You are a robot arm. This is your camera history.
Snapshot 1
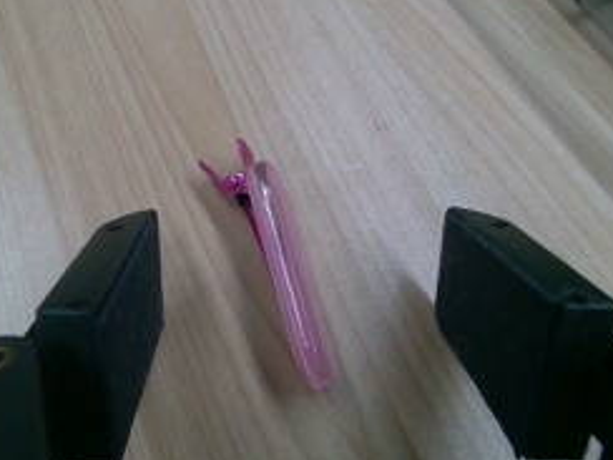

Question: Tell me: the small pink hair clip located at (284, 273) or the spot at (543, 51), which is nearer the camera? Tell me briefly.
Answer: the small pink hair clip located at (284, 273)

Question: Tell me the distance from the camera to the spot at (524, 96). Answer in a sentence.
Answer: The spot at (524, 96) sits about 5.5 inches away.

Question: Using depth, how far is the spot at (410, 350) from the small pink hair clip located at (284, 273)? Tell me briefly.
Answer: Somewhere around 1.1 inches.

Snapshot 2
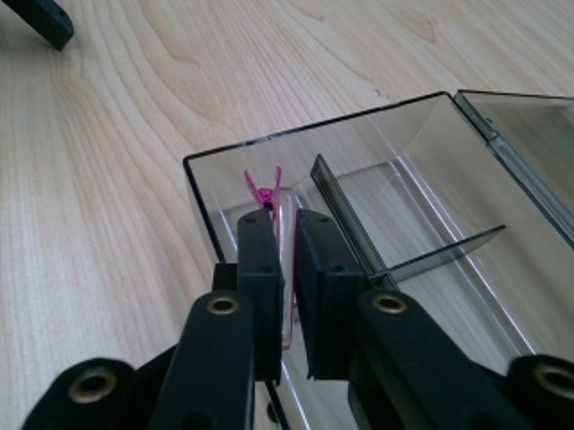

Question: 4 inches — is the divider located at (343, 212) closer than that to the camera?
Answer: No.

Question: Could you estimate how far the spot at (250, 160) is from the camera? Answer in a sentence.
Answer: It's roughly 6.2 inches from the lens.

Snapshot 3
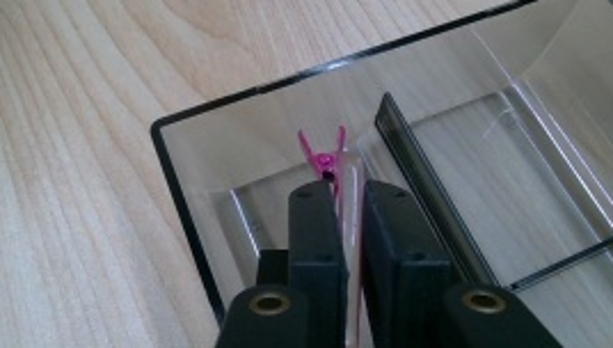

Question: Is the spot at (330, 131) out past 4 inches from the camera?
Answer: Yes.

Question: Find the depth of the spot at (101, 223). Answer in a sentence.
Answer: The camera is 5.8 inches from the spot at (101, 223).

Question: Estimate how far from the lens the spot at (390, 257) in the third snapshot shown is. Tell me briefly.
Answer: Roughly 3.1 inches.

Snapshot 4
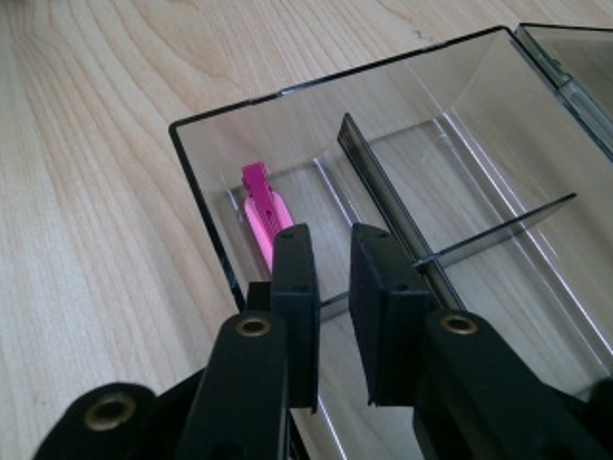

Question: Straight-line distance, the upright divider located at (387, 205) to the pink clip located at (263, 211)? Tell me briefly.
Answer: 1.8 inches

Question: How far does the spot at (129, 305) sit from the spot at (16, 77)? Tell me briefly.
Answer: About 4.6 inches.

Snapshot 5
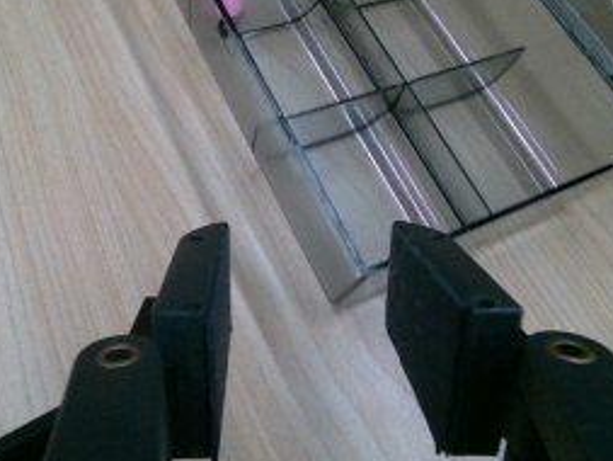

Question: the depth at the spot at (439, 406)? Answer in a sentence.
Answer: The camera is 3.2 inches from the spot at (439, 406).

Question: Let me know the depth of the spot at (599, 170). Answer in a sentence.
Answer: It's 7.2 inches away.

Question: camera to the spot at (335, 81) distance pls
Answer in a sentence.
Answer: Its depth is about 8.6 inches.

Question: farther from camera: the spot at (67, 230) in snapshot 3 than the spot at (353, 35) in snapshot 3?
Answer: No.

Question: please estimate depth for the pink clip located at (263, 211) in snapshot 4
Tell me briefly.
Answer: 5.9 inches or so.

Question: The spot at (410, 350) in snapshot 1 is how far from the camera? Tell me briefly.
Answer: Approximately 4.3 inches.

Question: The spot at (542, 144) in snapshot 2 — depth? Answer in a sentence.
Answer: Its depth is about 9.3 inches.

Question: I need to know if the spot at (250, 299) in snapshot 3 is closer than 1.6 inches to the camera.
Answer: No.

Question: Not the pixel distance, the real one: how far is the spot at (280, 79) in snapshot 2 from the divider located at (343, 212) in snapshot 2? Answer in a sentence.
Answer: They're about 4.1 inches apart.

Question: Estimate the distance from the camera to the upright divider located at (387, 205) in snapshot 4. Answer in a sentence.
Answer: It's roughly 6.0 inches from the lens.

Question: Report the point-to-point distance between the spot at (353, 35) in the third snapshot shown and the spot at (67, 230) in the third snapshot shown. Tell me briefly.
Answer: Best guess: 4.5 inches.

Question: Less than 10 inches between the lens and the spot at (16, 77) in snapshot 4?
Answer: Yes.

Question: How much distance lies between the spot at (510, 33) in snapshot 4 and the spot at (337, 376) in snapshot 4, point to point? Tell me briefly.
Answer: Just about 5.3 inches.

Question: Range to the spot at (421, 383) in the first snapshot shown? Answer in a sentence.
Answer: It's about 4.2 inches away.

